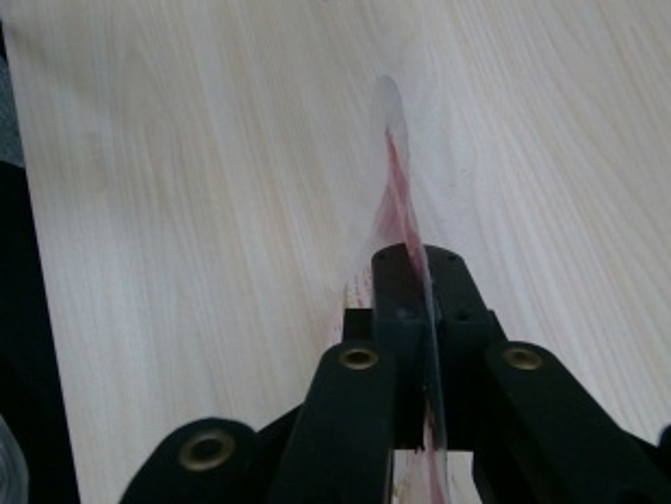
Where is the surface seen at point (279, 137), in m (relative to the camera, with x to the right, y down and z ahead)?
(-0.034, -0.070, 0.295)

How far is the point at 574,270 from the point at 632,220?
0.057 meters

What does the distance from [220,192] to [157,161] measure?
0.135 feet

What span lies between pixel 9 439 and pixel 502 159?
0.356 metres

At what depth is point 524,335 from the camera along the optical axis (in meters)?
0.275

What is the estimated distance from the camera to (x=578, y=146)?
307 millimetres

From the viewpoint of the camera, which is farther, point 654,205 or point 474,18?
point 474,18

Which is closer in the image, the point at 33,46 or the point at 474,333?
the point at 474,333

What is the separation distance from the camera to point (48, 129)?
0.287 metres

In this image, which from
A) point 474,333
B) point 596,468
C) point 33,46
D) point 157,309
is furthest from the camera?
point 33,46

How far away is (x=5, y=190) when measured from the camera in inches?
14.52

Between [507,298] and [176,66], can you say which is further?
[176,66]

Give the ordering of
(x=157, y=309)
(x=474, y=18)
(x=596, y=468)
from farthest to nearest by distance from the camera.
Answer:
(x=474, y=18) > (x=157, y=309) > (x=596, y=468)

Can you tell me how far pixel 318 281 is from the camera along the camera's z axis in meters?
0.276

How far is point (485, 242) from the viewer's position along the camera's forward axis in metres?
0.288

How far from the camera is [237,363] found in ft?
0.862

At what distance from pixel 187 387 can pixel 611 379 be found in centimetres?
24.7

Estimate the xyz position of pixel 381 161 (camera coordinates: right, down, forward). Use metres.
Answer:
(0.029, -0.057, 0.296)

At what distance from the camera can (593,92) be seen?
1.042 ft

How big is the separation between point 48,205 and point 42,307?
0.098 meters

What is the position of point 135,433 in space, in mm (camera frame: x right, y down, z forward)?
(-103, 95, 252)

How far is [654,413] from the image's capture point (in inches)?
10.58

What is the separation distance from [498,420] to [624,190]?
0.300m
